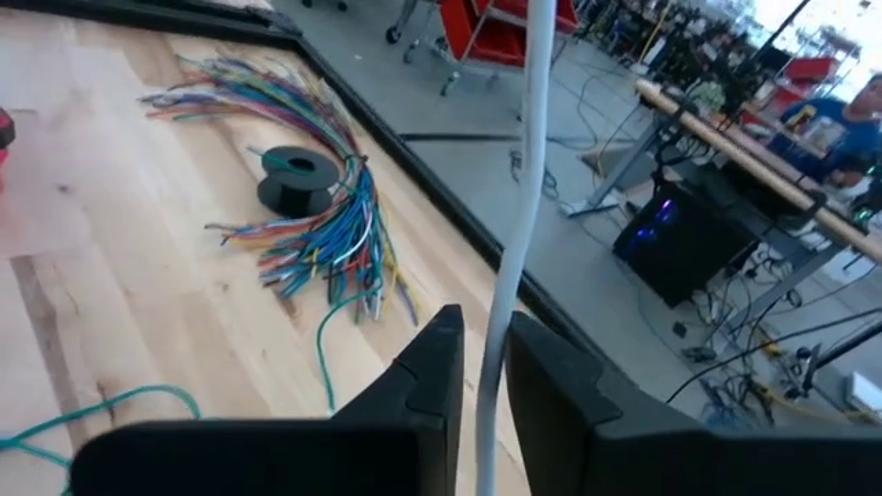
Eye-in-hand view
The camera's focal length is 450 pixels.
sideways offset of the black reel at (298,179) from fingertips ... 13.6 cm to the left
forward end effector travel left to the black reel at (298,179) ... 28.1 cm
